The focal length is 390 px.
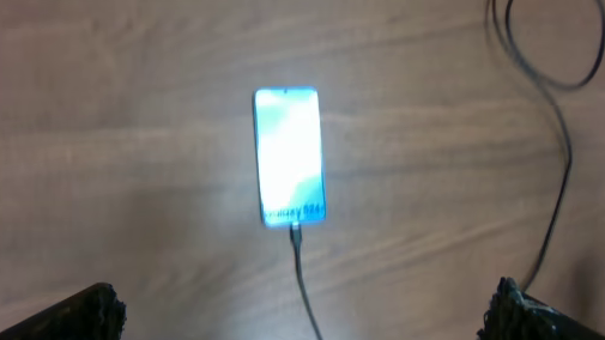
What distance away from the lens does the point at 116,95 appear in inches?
16.78

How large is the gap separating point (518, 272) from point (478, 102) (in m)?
0.23

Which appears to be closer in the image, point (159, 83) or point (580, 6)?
point (159, 83)

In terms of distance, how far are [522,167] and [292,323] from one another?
371mm

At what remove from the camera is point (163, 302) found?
16.66 inches

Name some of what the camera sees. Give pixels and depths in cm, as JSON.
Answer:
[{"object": "phone", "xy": [288, 156], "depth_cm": 45.2}]

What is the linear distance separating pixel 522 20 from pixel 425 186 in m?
0.28

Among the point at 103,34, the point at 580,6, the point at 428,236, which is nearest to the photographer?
the point at 103,34

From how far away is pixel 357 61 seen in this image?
0.49m

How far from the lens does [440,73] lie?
0.51m

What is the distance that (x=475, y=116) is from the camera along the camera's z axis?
20.29 inches

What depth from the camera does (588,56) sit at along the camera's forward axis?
1.842ft

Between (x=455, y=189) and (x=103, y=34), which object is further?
(x=455, y=189)

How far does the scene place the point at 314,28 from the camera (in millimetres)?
477

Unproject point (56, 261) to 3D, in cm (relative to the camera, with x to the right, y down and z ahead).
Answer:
(-25.4, 9.5, 40.5)

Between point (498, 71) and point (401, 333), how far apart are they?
37.2 centimetres

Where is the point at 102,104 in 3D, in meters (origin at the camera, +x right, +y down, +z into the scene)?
(-0.216, -0.071, 0.422)

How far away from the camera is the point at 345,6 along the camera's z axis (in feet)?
1.60
